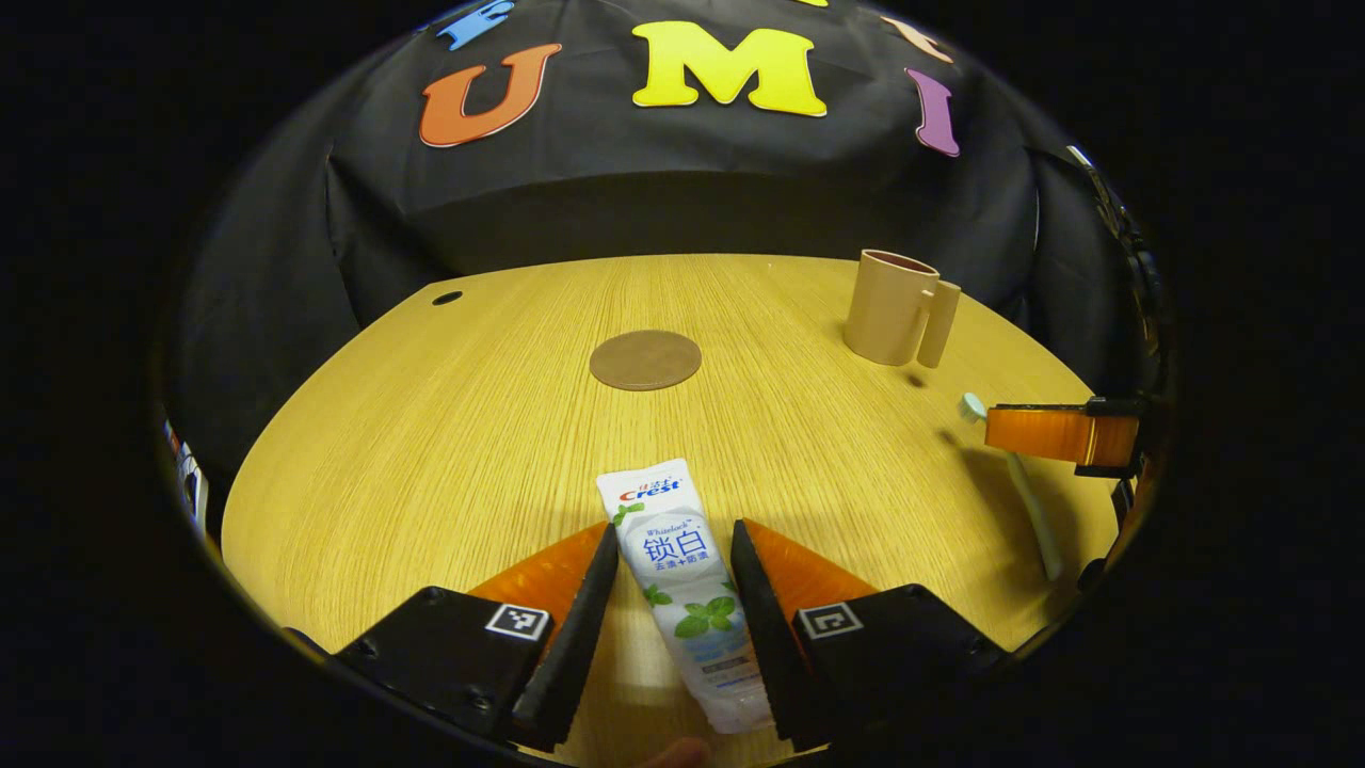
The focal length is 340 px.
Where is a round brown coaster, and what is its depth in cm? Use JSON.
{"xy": [642, 361], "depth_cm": 28.1}
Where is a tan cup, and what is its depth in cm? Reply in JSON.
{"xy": [902, 310], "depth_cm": 22.5}
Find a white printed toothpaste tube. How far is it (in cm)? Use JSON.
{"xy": [689, 611], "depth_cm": 10.8}
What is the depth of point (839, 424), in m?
0.215
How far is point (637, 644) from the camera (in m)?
0.108
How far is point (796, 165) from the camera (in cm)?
45.5
